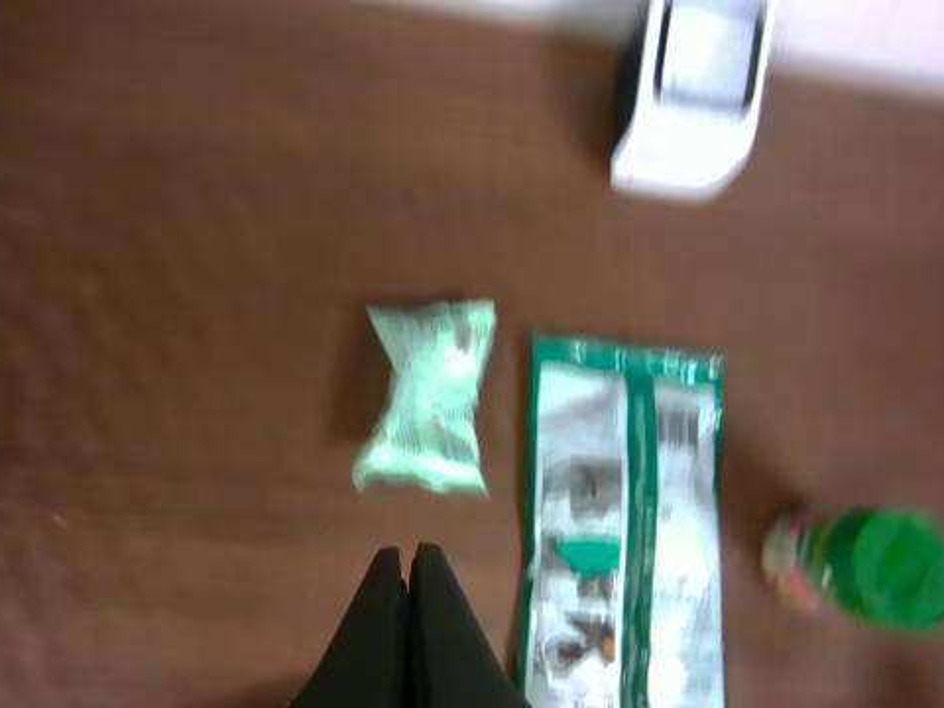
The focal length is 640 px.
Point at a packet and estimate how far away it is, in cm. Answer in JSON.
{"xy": [620, 648], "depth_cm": 39.2}
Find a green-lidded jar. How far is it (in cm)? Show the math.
Location: (866, 561)
Edges: (863, 510), (863, 618)
Apparent size = 618 - 510 = 108 px
Real size ≈ 6.0 cm
Depth = focal length * real size / apparent size = 640 * 6.0 / 108 = 35.6 cm
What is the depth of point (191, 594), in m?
0.383
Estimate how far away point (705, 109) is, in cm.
43.8
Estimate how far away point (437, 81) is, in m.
0.492
